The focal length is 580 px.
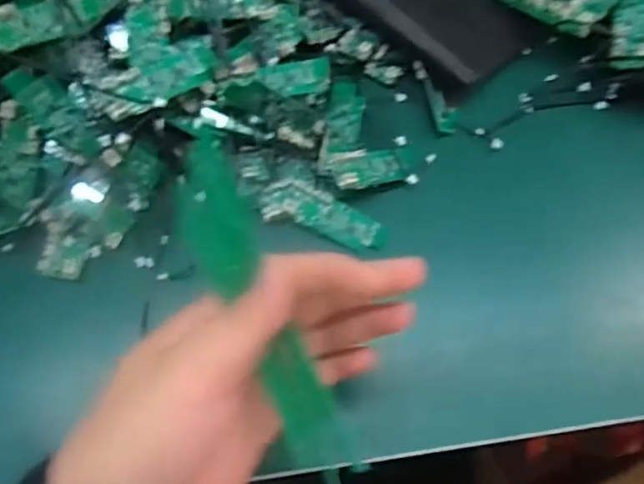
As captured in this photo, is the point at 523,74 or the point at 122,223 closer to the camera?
the point at 122,223

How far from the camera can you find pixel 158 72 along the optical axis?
33.6 centimetres

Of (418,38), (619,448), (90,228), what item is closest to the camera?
(90,228)

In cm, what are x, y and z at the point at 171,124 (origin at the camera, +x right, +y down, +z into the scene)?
(-9.1, -7.1, 35.2)

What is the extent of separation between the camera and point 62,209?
338 millimetres

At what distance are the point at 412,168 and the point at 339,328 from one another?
16.1 cm

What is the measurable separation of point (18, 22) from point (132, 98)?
0.232 feet

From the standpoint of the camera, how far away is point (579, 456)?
66.5 cm

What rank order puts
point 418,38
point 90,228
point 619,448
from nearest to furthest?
point 90,228, point 418,38, point 619,448

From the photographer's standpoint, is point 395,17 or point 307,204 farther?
point 395,17

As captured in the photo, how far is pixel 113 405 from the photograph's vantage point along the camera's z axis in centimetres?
21.2

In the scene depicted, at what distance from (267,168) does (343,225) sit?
0.201ft

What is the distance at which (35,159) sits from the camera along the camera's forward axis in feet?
1.11

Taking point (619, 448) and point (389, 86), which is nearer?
point (389, 86)

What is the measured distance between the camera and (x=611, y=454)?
0.67 metres

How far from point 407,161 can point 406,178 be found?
1.5cm

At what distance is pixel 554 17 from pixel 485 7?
6.1 cm

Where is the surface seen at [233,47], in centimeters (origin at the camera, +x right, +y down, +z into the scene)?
(-5.5, -12.2, 36.4)

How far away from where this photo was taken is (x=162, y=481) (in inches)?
8.35

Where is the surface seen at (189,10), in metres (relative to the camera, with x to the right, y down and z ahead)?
(-0.079, -0.139, 0.348)

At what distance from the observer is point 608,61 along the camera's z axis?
1.333 ft

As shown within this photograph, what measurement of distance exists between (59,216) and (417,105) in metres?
0.25

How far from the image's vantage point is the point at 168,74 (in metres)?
0.34
